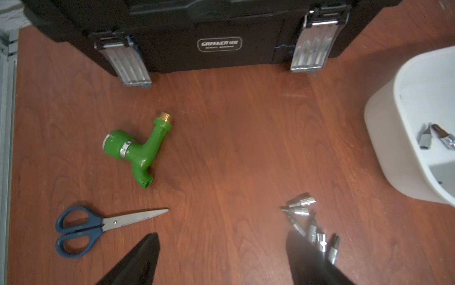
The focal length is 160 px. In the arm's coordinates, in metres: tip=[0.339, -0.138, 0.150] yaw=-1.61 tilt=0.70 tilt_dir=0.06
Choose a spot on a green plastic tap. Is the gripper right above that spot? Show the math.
Green plastic tap: at (138, 148)
Where the gripper would land: (232, 208)
Gap right in the image ≈ -0.133 m
Gap up in the image ≈ 0.080 m
Image right, in the arm's axes = (cos(yaw), sin(yaw)) = (cos(-1.61), sin(-1.61)) = (-0.039, -0.999)
Image up, in the arm's axes = (-sin(yaw), cos(yaw)) = (0.999, -0.039)
Move = gap right × image right + gap up × image up = -0.133 × (-0.039, -0.999) + 0.080 × (0.999, -0.039) = (0.085, 0.130) m
Goal = tip + move = (0.339, -0.138) + (0.085, 0.130) = (0.424, -0.008) m
Length of the move = √(0.085² + 0.130²) = 0.155 m
Lined up (within 0.02 m)? 0.155 ≥ 0.02, so no
